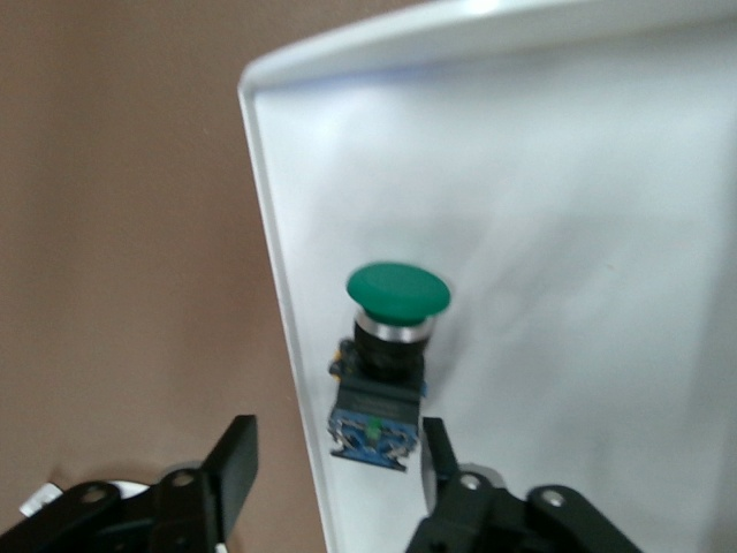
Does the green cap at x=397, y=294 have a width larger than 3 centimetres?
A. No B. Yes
B
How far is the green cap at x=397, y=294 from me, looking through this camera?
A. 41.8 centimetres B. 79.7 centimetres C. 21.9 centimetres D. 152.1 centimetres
C
